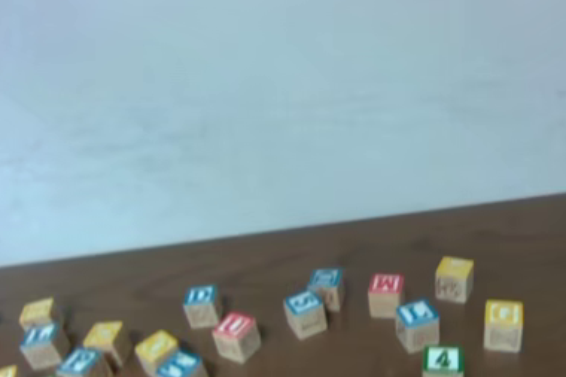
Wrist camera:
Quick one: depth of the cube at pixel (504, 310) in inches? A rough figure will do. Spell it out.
Sixteen inches

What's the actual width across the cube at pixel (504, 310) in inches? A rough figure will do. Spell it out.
One inch

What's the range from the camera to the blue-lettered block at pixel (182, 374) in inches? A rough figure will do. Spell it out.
Sixteen inches

